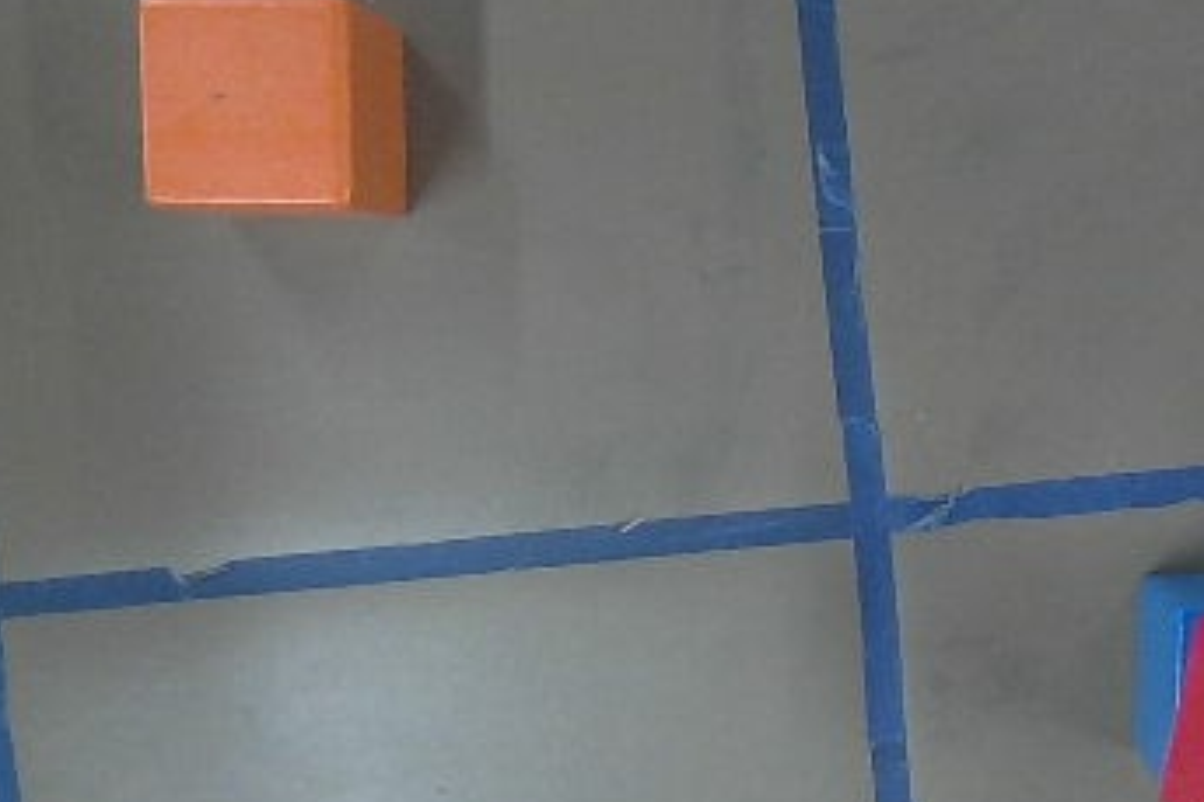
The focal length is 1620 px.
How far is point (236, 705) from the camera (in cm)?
44.6
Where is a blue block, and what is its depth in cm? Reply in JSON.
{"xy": [1177, 604], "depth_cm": 39.8}
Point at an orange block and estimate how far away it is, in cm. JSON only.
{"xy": [274, 89], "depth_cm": 37.6}
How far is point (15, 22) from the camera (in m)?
0.424
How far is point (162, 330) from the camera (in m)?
0.433
